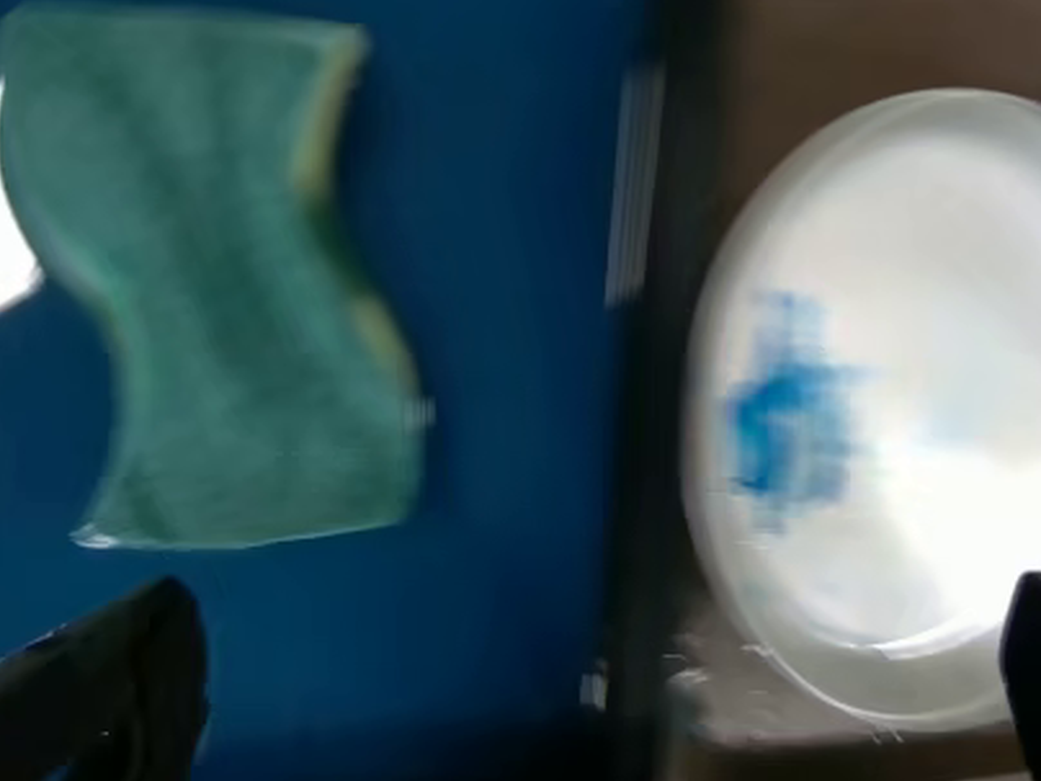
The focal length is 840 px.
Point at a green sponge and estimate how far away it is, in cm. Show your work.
Location: (171, 104)
Edges: (168, 11), (249, 546)
Size in the image = √((249 − 168)² + (546 − 11)²) = 541 px
Real size ≈ 11.2 cm
Depth = focal length × real size / size in the image = 840 × 11.2 / 541 = 17.4 cm
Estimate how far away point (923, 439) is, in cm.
26.7
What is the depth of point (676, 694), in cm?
24.5
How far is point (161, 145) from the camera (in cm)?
16.9
